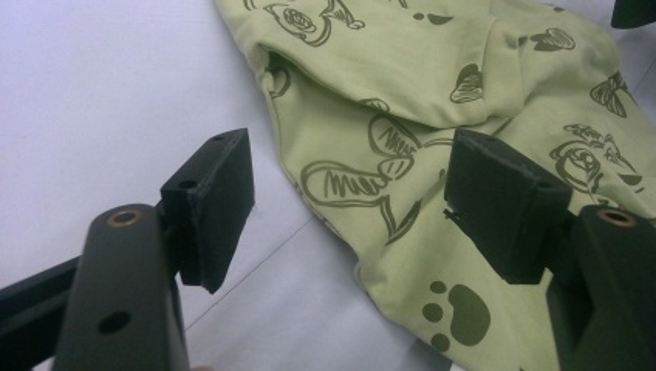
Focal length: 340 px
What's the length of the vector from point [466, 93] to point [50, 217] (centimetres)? around 21.2 cm
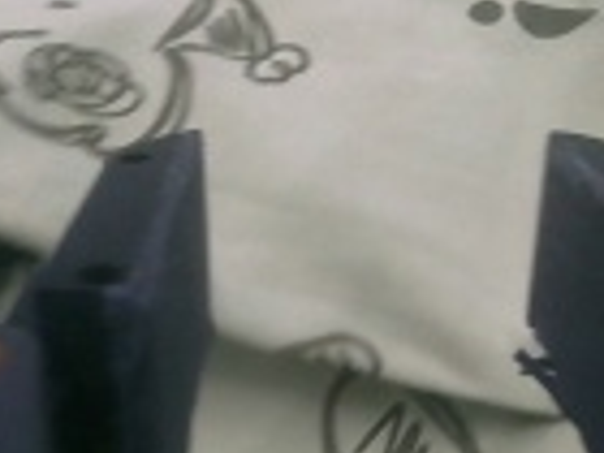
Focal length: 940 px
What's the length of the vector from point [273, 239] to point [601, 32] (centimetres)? around 8.2 cm
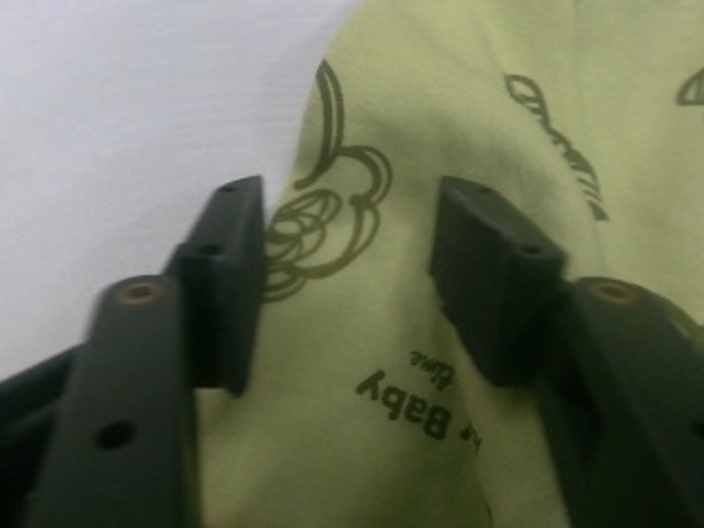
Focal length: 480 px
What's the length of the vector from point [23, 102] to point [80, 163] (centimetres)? around 2.3 cm
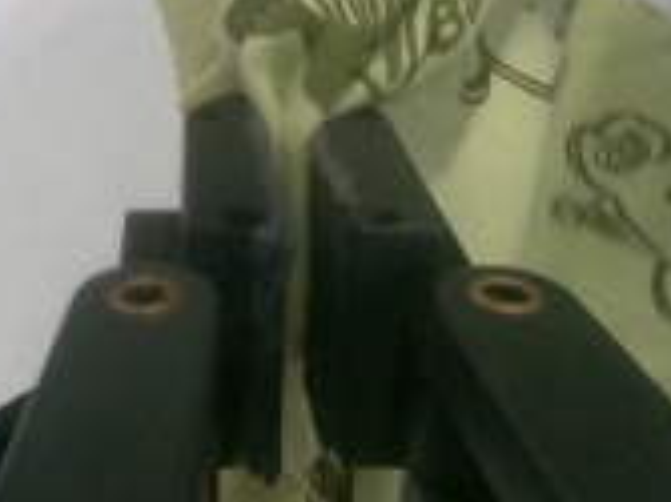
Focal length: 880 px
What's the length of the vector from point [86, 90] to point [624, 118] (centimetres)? around 18.9 cm
